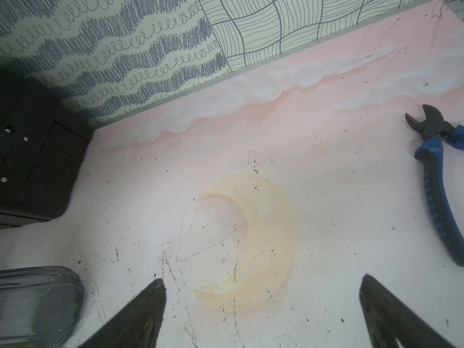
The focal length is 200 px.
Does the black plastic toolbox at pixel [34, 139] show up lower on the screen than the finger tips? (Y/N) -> N.
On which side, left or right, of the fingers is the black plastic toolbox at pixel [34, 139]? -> Hmm, left.
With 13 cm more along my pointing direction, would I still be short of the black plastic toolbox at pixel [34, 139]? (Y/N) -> Y.
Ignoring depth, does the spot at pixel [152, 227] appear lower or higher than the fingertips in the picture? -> In the picture, the spot at pixel [152, 227] appears higher than the fingertips.
